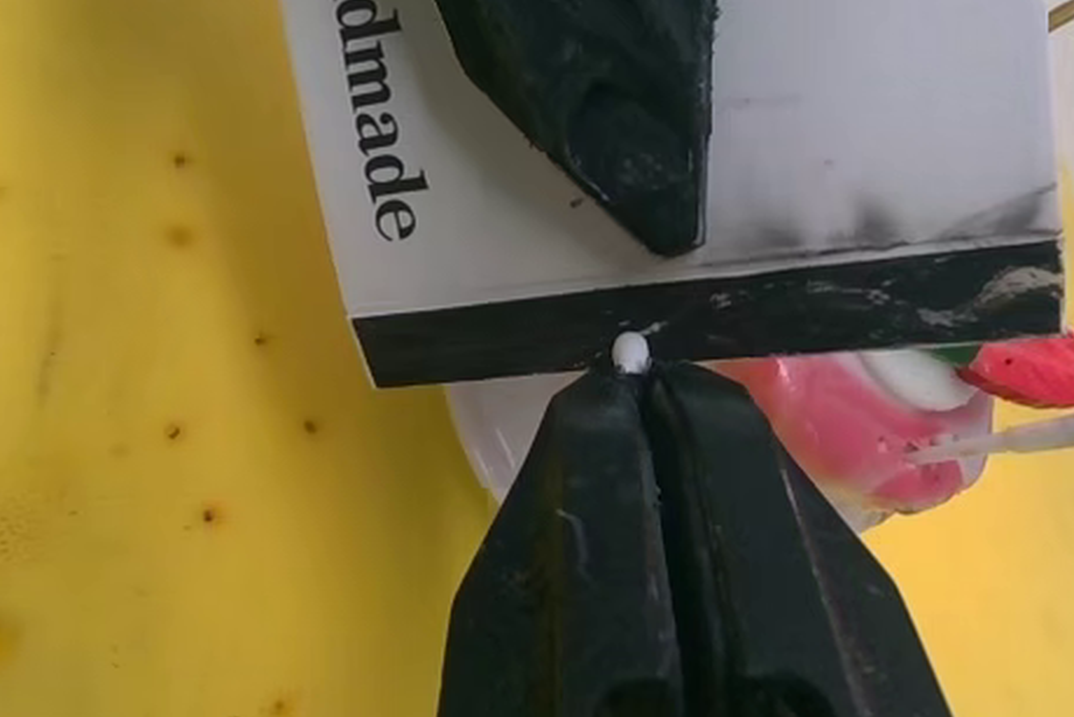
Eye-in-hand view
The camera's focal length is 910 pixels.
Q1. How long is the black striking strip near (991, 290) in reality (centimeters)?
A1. Around 7.8 centimeters, longest side.

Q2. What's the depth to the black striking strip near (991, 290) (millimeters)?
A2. About 93 millimeters from the camera.

